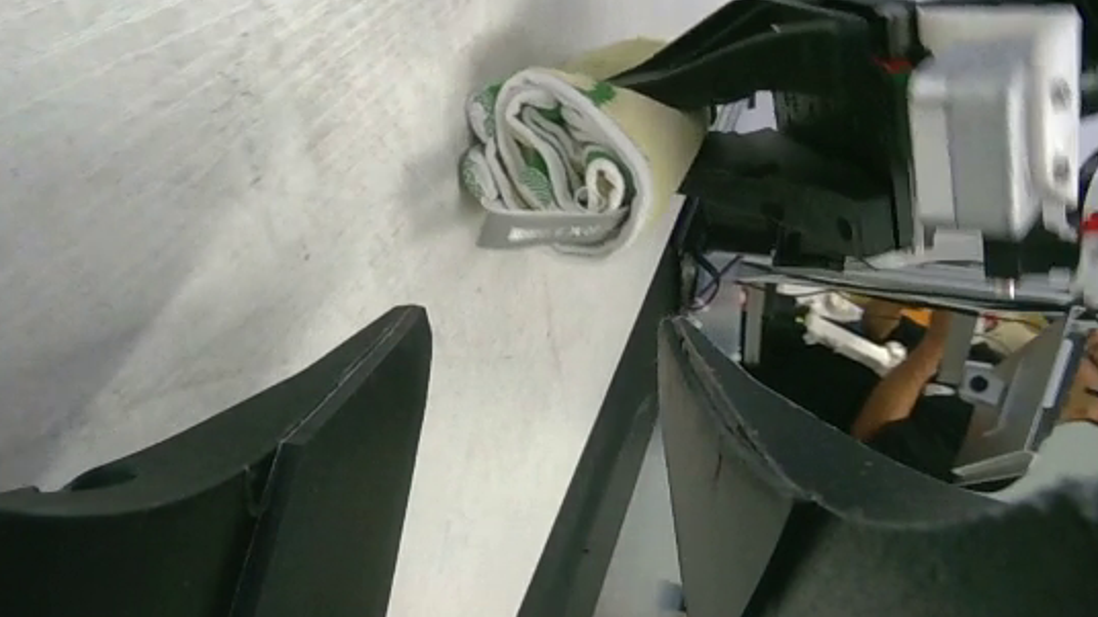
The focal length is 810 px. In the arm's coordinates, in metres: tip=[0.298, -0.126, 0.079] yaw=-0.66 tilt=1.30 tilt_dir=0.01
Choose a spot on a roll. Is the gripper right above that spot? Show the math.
Roll: pixel (556, 158)
Spot straight below the gripper: (249, 290)
Gap right in the picture ~ 0.099 m
Gap up in the picture ~ 0.016 m
Picture right, in the arm's axes = (cos(yaw), sin(yaw)) = (cos(-0.66), sin(-0.66)) = (0.790, -0.613)
Picture up, in the arm's axes = (-sin(yaw), cos(yaw)) = (0.613, 0.790)
Move = gap right * picture right + gap up * picture up = 0.099 * (0.790, -0.613) + 0.016 * (0.613, 0.790) = (0.088, -0.048) m
Goal = tip + move = (0.298, -0.126) + (0.088, -0.048) = (0.386, -0.174) m
Distance to move = sqrt(0.088**2 + (-0.048)**2) = 0.100 m
Lined up (within 0.02 m)? 0.100 >= 0.02, so no
